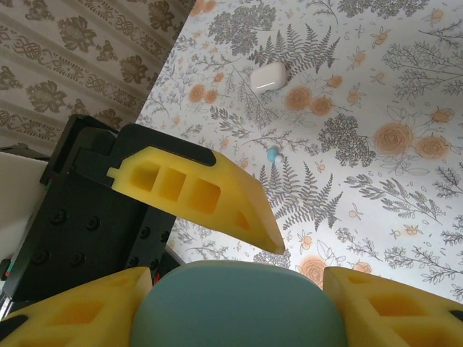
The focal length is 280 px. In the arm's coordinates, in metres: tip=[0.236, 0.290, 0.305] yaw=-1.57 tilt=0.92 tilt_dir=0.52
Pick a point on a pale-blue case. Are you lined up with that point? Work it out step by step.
Pale-blue case: at (239, 307)
Where the gripper would land if lowered straight down: (237, 280)
Gap right in the picture ≈ 0.011 m
Gap up in the picture ≈ -0.005 m
Picture right, in the arm's axes = (cos(yaw), sin(yaw)) = (cos(-1.57), sin(-1.57)) = (0.001, -1.000)
Picture up, in the arm's axes = (-sin(yaw), cos(yaw)) = (1.000, 0.001)
Move = gap right · picture right + gap up · picture up = 0.011 · (0.001, -1.000) + (-0.005) · (1.000, 0.001) = (-0.005, -0.011) m
Target = tip + move = (0.236, 0.290) + (-0.005, -0.011) = (0.231, 0.279) m
Distance to move = √((-0.005)² + (-0.011)²) = 0.012 m
Lined up (within 0.02 m)? 0.012 < 0.02, so yes
